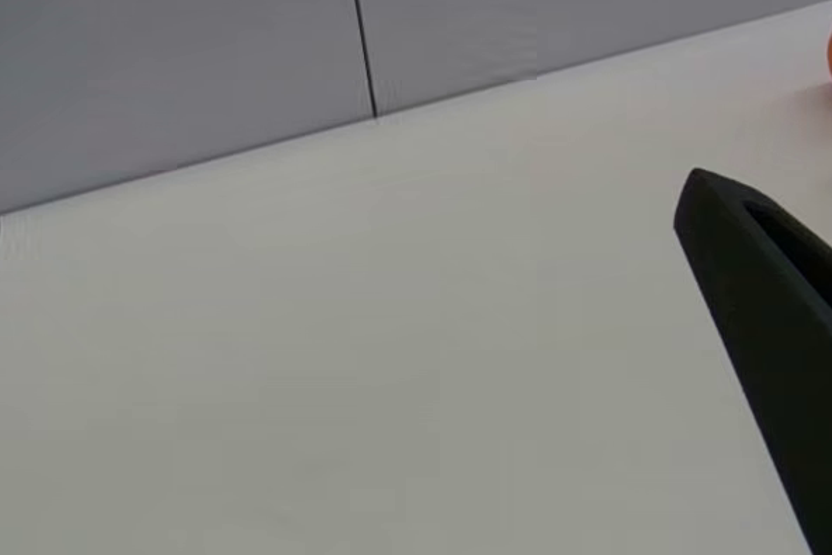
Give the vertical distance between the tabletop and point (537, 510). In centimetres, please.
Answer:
0.0
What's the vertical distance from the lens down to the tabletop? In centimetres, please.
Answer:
33.0
